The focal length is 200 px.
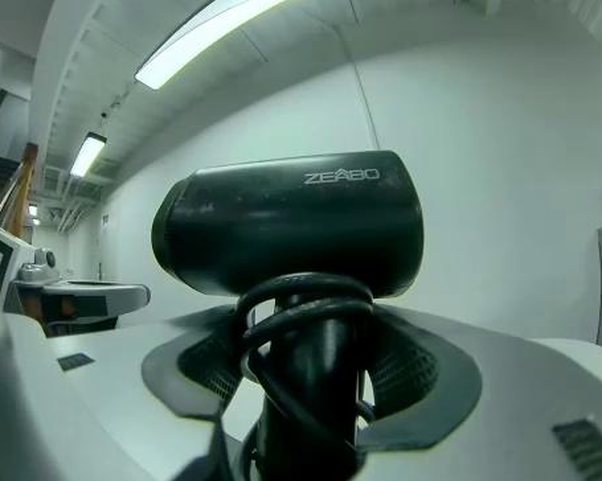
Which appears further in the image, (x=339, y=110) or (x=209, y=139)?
(x=209, y=139)

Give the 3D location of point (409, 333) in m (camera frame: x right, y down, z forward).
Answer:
(0.043, 0.039, 0.074)

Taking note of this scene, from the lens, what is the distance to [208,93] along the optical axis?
4.481 ft

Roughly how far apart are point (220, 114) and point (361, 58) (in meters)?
1.086

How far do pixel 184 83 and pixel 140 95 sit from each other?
0.457m

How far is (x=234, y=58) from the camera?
1.065m

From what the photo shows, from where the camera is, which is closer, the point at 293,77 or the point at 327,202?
the point at 327,202

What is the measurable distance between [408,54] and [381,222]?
126.4 cm

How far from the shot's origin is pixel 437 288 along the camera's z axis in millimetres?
700

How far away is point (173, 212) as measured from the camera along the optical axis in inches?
3.68

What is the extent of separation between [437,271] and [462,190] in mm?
342

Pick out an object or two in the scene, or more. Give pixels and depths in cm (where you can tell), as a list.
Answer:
- black hair dryer [290, 220]: 8.5 cm
- coiled cord [285, 316]

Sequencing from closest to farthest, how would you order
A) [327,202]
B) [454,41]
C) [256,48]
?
[327,202]
[454,41]
[256,48]

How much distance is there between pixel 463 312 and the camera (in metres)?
0.651

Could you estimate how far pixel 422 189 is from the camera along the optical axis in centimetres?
71.9

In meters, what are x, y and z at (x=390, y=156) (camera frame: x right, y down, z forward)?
(0.046, -0.041, 0.089)

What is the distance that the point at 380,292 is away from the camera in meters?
0.098

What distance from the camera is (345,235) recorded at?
0.083 m
